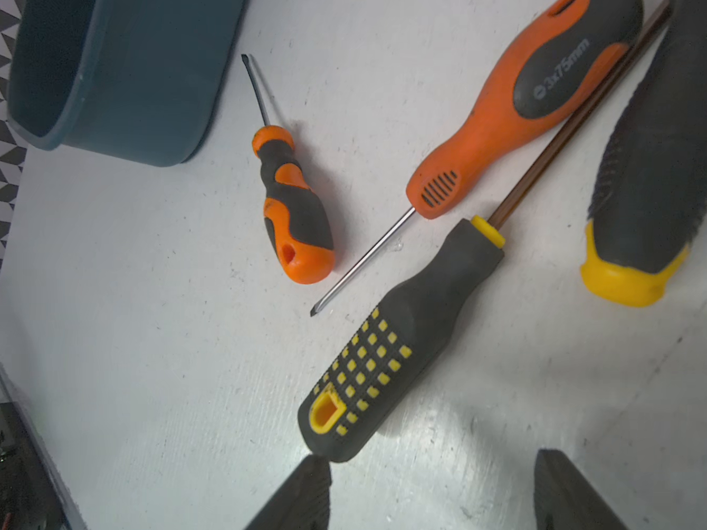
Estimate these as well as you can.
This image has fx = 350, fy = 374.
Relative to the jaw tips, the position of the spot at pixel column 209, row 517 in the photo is lower.
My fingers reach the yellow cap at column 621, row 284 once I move 4.6 cm right, 4.6 cm up and 1.2 cm forward.
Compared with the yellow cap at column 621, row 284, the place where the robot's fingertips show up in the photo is lower.
